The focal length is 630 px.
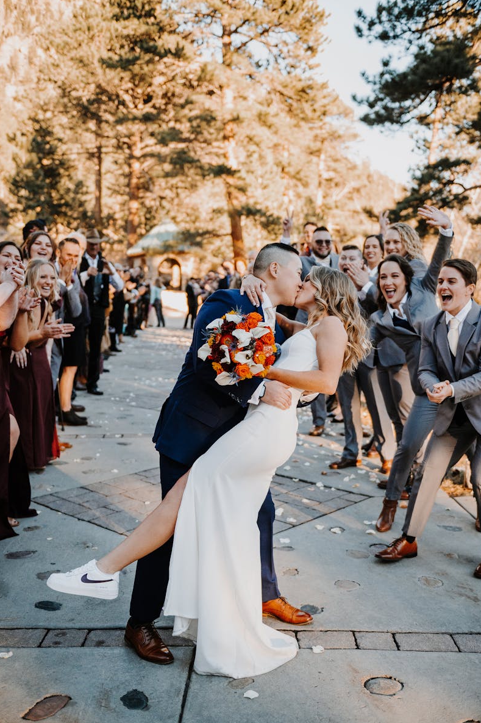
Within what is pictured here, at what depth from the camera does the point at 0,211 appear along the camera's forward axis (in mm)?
41425

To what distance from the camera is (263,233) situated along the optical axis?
1544 inches

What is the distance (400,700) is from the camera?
2.80m

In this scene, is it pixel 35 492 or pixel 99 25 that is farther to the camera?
pixel 99 25

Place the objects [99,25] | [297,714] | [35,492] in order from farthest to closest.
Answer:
[99,25], [35,492], [297,714]

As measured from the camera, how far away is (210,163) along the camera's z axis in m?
25.0

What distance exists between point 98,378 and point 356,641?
8227 millimetres

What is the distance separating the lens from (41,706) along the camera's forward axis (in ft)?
8.79

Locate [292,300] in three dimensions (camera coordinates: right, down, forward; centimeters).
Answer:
(28, -33, 340)

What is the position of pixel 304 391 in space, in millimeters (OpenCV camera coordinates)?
(339, 158, 3347)

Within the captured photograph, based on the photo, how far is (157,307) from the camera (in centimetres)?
2855

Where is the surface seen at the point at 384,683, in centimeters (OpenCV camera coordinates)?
(67, 149, 293)

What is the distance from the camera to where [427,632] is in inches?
135

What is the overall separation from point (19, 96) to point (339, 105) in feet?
66.9

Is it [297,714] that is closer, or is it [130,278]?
[297,714]

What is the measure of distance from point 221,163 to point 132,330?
747 cm

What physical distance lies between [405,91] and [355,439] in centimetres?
1213

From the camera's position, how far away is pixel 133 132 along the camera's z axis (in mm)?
35065

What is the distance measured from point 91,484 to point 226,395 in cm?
309

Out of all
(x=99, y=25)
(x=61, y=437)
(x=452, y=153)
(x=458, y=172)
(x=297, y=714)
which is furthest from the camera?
(x=452, y=153)

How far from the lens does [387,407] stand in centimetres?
644

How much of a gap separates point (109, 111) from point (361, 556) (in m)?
32.1

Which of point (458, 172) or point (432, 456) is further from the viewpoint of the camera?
point (458, 172)
